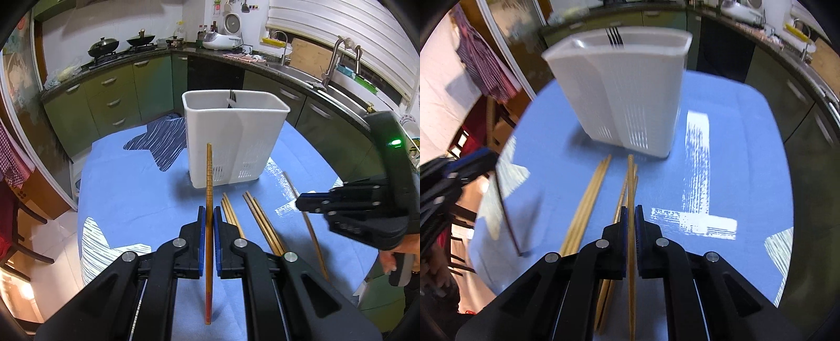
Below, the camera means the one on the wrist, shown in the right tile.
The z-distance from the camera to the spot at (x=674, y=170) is 21.7 centimetres.
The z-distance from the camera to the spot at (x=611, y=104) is 15.9 centimetres.
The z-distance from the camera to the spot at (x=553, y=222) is 20.7 centimetres.
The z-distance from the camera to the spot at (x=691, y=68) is 124.5 centimetres.
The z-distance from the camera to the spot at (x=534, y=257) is 18.6 centimetres.
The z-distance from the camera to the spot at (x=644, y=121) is 16.6 centimetres.
